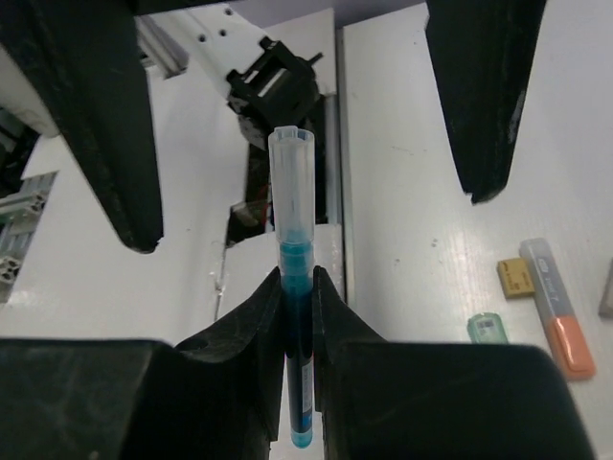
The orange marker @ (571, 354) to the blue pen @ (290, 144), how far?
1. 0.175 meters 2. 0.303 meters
2
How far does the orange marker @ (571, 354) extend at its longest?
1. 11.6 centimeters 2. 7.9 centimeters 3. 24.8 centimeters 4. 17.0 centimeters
1
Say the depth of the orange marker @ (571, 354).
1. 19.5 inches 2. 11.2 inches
2
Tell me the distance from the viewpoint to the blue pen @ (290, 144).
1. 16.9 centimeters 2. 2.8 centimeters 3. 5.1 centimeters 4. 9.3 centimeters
4
